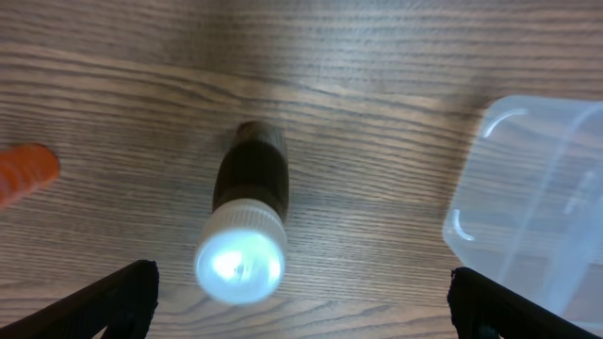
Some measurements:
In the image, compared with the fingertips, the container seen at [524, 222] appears higher.
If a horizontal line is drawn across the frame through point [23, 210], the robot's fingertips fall below it.
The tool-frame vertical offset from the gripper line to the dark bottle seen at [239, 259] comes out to 0.6 cm up.
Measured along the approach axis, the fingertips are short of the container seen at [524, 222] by 11.8 cm.
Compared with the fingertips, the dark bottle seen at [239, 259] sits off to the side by 1.8 cm to the left.
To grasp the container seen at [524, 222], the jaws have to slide right.
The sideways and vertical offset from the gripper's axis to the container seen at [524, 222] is 16.8 cm to the right and 6.4 cm down.
